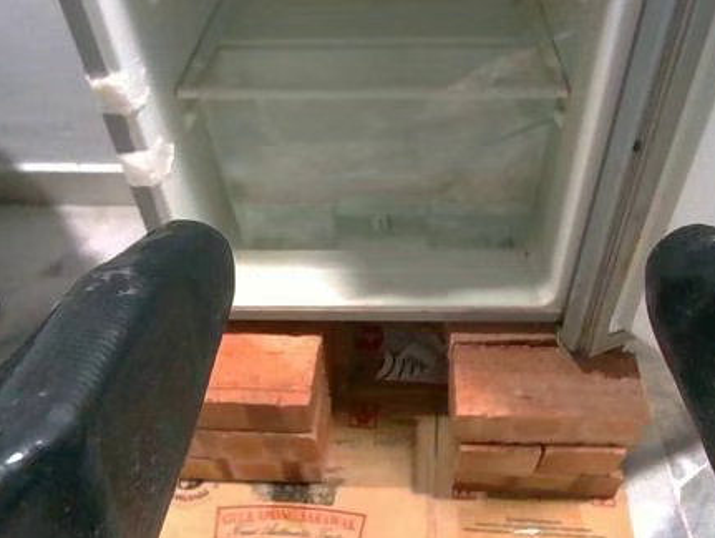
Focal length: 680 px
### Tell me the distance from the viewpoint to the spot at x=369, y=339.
98 centimetres

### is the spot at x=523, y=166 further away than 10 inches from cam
Yes

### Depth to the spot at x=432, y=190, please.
73 centimetres

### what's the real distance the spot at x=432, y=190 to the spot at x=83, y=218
72 centimetres

